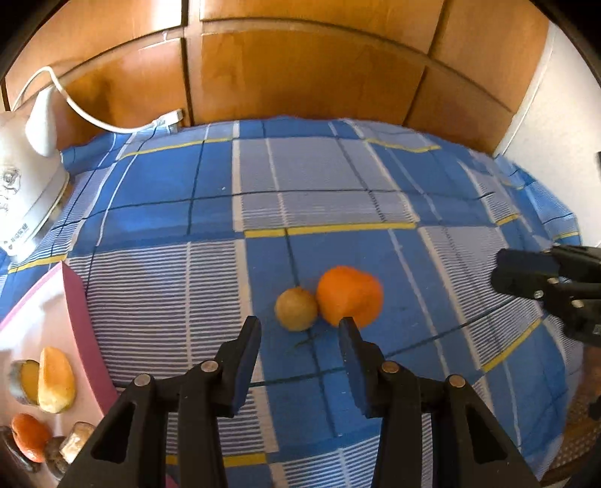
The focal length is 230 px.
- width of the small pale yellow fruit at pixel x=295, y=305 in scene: 2.5 cm.
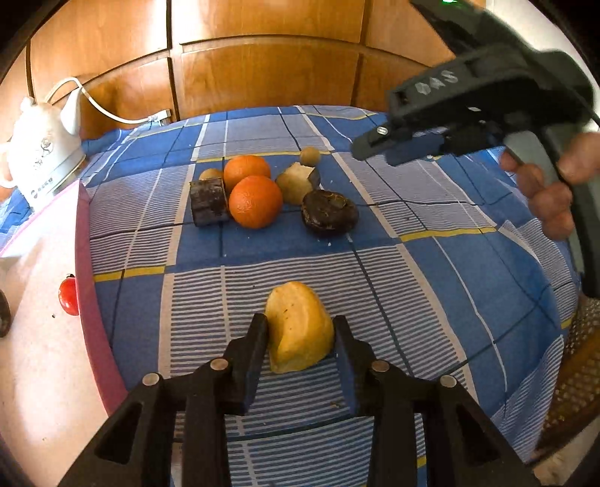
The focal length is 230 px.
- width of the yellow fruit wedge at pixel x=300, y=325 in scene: 3.0 cm.
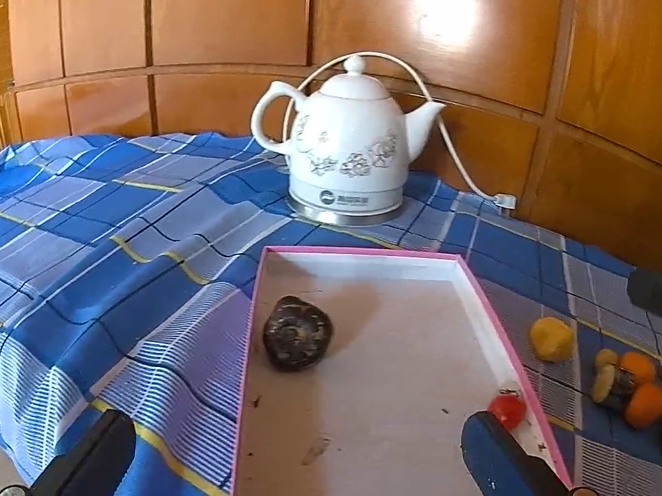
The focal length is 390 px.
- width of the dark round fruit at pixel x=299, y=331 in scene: 4.6 cm.
